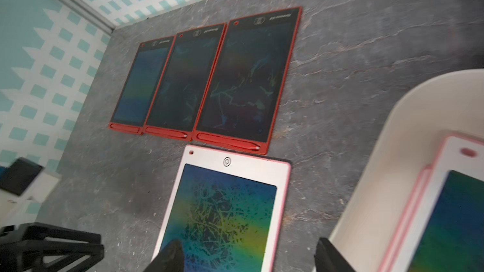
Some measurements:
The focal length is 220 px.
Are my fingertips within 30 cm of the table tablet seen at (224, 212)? yes
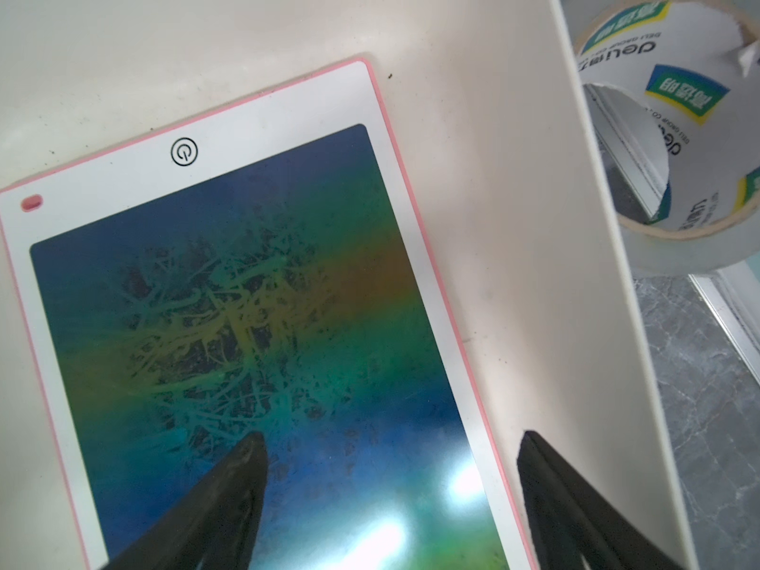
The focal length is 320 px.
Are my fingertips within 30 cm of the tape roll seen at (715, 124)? yes
